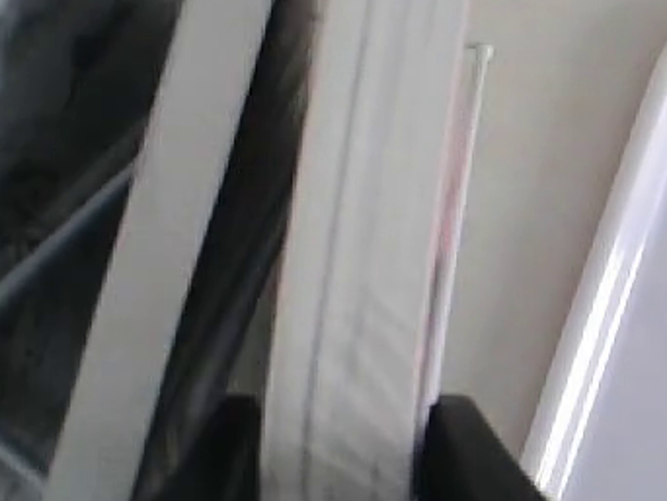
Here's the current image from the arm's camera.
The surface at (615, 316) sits 315 mm from the camera.
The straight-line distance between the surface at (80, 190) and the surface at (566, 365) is 192 mm.
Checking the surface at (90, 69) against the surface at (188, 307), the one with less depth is the surface at (188, 307).
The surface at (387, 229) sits 97 mm from the camera.
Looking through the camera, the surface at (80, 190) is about 173 mm away.
